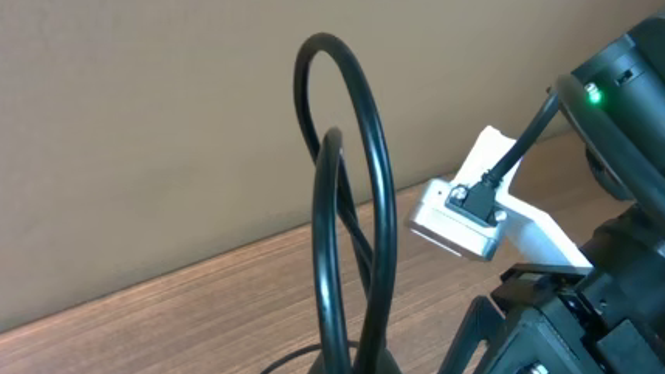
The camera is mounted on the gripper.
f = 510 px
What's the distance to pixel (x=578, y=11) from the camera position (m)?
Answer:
Roughly 0.64 metres
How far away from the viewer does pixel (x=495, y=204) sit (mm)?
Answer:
Roughly 215 millimetres
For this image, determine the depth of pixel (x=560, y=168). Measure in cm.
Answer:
Roughly 75 centimetres
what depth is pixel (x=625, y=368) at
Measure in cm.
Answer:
Roughly 18 centimetres
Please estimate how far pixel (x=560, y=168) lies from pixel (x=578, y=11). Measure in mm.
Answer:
Roughly 229 millimetres
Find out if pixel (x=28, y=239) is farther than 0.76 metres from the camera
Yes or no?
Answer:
No
